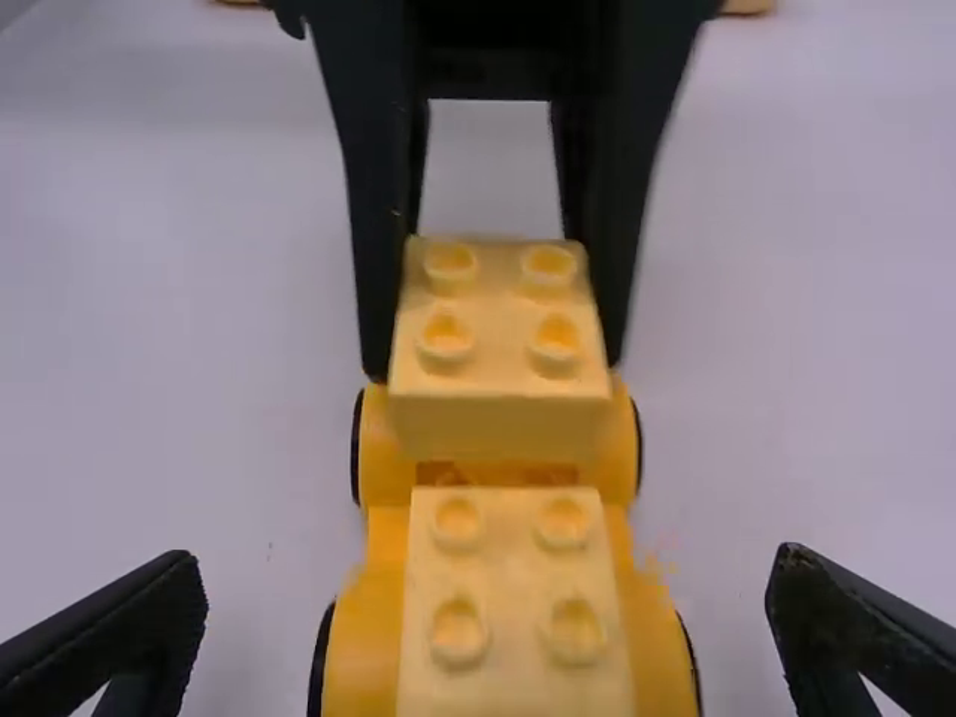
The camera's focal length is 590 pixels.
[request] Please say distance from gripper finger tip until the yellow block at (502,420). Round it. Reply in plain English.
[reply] Close to 3 cm.
